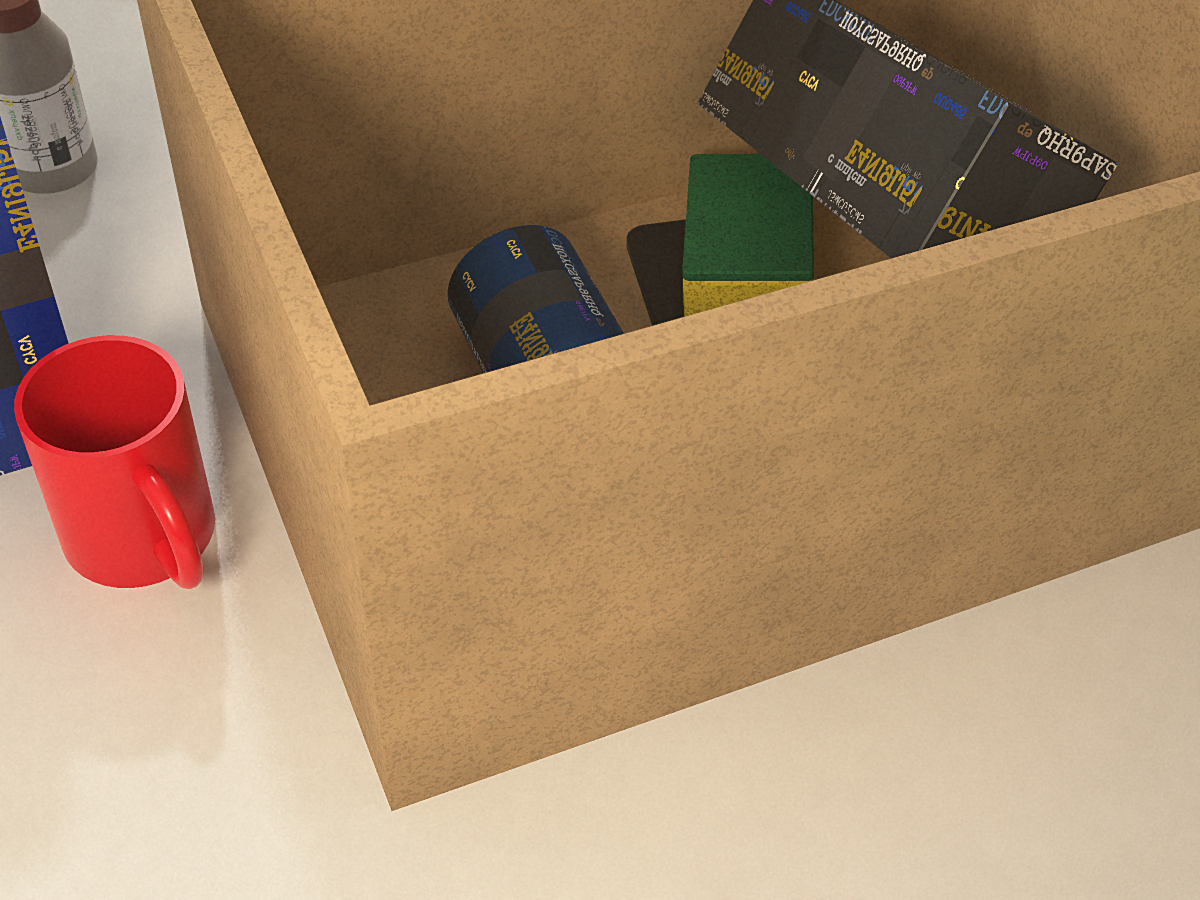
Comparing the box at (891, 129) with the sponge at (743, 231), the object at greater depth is the sponge.
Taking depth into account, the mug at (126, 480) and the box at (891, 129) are 0.34 meters apart.
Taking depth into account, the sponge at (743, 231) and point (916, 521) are 0.21 meters apart.
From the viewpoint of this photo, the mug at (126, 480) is 0.68 meters away.
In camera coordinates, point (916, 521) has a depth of 0.66 meters.
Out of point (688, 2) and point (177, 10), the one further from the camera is point (688, 2).
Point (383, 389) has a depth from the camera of 0.81 meters.
